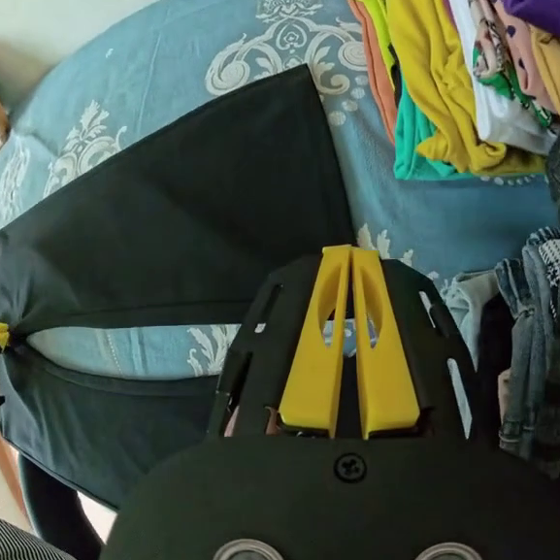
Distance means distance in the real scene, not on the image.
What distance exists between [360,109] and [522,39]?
244 mm

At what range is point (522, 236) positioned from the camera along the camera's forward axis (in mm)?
225

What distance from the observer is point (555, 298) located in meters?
0.104

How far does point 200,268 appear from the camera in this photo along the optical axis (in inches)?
12.90

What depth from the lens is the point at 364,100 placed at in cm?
28.9

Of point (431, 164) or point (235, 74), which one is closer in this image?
point (431, 164)

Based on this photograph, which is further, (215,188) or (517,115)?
(215,188)

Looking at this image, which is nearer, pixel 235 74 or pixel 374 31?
pixel 374 31

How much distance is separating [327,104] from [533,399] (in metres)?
0.376

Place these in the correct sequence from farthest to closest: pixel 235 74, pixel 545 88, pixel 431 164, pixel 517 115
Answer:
pixel 235 74 > pixel 431 164 > pixel 517 115 > pixel 545 88

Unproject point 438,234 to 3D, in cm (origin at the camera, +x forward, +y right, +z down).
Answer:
(25.7, 16.9, -4.9)

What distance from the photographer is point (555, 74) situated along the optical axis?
0.060 m

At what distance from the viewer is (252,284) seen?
0.308 metres

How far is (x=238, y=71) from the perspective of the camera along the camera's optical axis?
351 mm

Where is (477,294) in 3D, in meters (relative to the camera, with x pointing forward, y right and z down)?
(0.195, 0.171, 0.016)

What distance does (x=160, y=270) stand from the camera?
1.149ft

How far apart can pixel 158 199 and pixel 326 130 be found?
0.245m

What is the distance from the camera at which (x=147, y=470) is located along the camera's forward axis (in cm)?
35.0

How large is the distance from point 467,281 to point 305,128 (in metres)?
0.257

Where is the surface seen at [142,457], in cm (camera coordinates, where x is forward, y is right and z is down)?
(35.4, -22.6, 26.6)

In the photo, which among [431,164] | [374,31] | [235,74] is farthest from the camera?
[235,74]

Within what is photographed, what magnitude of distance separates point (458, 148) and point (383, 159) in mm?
157

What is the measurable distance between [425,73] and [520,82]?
0.074 meters
